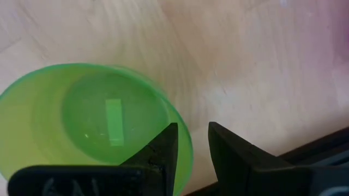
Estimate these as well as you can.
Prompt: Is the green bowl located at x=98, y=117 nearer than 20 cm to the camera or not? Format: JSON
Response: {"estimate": true}

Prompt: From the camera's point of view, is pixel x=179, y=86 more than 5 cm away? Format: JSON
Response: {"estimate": true}

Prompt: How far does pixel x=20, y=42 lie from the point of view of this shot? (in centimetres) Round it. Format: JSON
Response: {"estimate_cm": 12}

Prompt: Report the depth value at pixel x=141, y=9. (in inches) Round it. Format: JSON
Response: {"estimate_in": 4}

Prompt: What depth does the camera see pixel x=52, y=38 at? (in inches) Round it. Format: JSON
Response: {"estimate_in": 5}

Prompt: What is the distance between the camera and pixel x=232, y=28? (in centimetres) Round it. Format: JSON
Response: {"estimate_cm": 12}

